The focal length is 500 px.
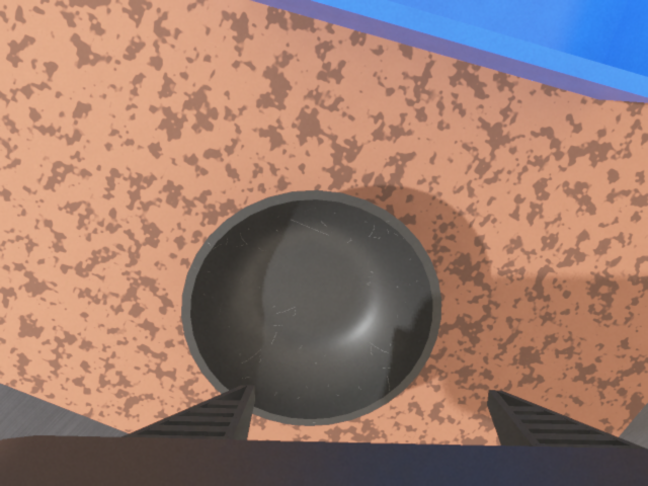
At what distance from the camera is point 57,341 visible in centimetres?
19.7

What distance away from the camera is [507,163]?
0.181 metres

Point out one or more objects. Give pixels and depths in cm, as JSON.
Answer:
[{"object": "bowl", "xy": [312, 307], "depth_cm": 19.2}]

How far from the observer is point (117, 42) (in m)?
0.163

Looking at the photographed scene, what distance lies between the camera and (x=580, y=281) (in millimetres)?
197

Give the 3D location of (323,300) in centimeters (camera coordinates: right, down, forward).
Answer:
(0.0, 2.2, 19.1)

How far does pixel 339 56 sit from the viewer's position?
0.549 feet

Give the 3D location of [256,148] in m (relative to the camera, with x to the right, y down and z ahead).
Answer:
(-0.024, -0.034, 0.176)

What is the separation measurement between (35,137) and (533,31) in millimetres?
173

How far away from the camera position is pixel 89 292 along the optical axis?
191 millimetres

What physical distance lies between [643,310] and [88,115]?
0.225 m

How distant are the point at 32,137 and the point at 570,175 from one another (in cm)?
19.3

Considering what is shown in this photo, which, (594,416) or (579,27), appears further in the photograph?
(594,416)

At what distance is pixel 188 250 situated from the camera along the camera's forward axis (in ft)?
0.613

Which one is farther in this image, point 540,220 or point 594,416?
point 594,416

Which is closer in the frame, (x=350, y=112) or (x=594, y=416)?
(x=350, y=112)

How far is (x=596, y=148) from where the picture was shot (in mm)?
181

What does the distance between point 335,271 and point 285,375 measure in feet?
0.144
